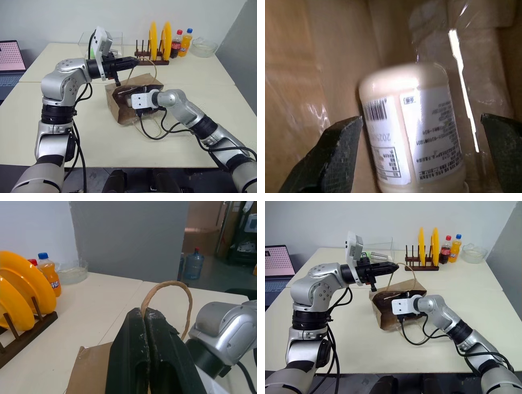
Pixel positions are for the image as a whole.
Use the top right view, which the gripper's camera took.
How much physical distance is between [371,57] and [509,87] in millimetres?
97

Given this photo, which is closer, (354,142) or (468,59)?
(354,142)

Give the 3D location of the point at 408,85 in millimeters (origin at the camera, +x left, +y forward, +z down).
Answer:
(-8, 109, -5)

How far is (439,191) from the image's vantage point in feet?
0.35

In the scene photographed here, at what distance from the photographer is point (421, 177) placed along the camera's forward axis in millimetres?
108

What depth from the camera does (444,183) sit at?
108mm

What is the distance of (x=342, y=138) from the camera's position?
2.99 inches

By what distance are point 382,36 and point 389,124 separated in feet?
0.27

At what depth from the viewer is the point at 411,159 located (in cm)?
10.9

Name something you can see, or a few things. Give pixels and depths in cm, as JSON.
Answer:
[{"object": "bottle", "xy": [417, 145], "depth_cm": 10.9}]

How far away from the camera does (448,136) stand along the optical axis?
0.376 feet

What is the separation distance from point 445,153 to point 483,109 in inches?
1.84

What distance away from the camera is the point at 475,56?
0.454ft

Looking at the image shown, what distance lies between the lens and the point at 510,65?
130 mm

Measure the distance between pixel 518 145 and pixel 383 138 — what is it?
0.219ft

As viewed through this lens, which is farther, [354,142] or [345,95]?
[345,95]

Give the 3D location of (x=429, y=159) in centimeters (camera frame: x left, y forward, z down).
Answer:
(-1.9, 10.9, 3.4)
